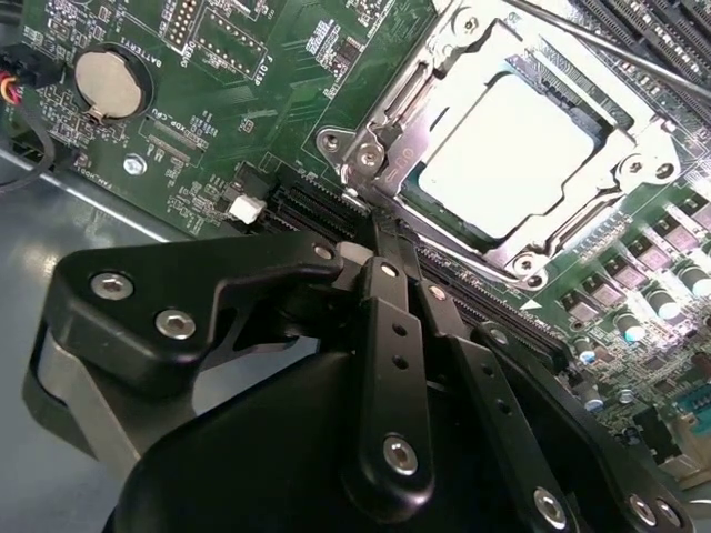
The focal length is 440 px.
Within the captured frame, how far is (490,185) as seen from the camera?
141mm

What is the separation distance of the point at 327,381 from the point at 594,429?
6.1 centimetres

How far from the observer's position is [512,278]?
0.167m

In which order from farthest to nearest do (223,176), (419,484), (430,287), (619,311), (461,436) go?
(619,311) > (223,176) > (430,287) > (461,436) > (419,484)

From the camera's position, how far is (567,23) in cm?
11.9

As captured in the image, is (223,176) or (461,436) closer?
(461,436)

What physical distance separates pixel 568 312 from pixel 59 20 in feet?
0.647

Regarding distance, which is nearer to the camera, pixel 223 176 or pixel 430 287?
pixel 430 287

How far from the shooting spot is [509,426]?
7.8 centimetres

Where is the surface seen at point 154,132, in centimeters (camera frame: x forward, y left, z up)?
(14.7, 6.6, 4.4)

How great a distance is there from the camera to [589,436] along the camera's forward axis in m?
0.090

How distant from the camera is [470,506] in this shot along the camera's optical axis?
0.220ft

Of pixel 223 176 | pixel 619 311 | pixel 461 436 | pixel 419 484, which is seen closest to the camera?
pixel 419 484

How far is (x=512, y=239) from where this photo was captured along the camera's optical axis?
0.153m

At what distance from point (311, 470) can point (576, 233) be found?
0.129 m

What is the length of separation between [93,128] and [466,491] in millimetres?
154

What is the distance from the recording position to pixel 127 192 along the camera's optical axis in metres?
0.160

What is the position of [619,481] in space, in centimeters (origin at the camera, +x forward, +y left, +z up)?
(8.1, -4.9, -4.0)

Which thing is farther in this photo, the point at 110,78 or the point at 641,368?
the point at 641,368

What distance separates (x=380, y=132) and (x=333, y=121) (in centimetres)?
1.6

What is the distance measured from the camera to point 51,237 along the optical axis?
0.139 m

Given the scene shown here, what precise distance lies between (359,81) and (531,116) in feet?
0.170

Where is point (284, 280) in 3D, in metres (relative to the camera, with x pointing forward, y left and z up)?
(0.099, 0.015, -0.004)
